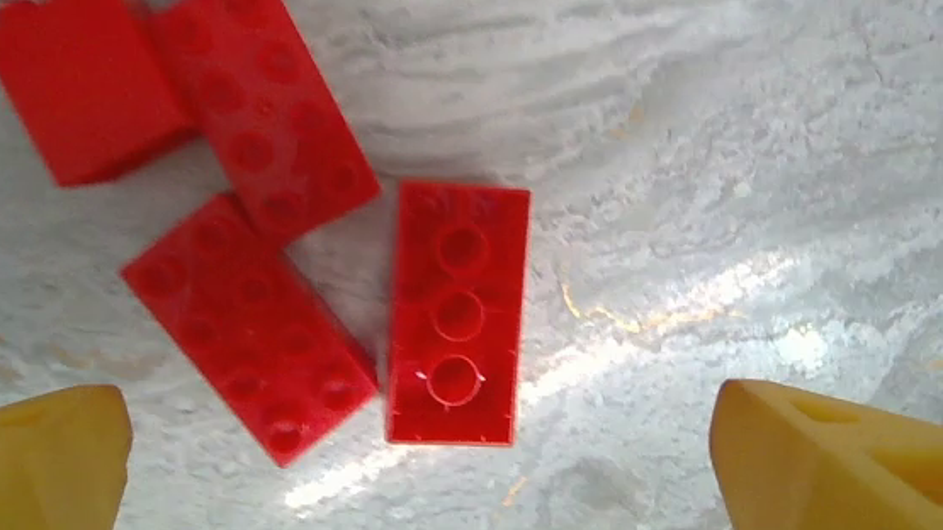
### Based on this wrist cam shot, is the red lego seen at (461, 242) left of where the TCP is now?
No.

### Measured only along the gripper's pointing direction, how far away from the fingertips is the red lego seen at (461, 242)? (in inches)
About 2.8 inches.

